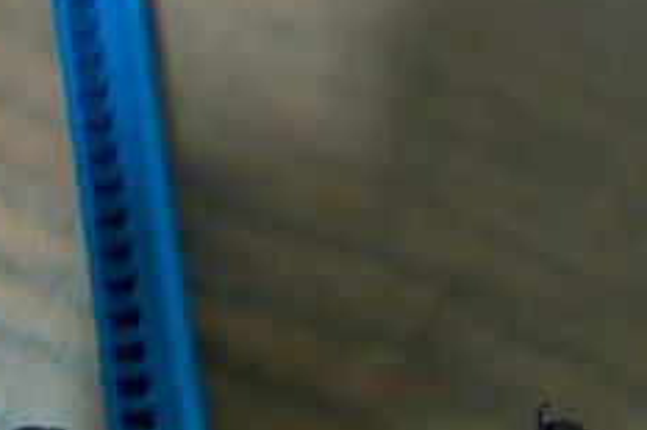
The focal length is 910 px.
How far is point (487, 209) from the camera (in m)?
0.133
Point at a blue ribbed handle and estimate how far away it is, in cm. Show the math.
Location: (109, 73)
Edges: (90, 270), (181, 258)
Apparent size = √((181 − 90)² + (270 − 258)²) = 92 px
True size ≈ 1.2 cm
Distance from the camera = focal length × true size ÷ apparent size = 910 × 1.2 ÷ 92 = 11.9 cm
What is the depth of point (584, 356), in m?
0.130
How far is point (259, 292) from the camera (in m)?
0.129
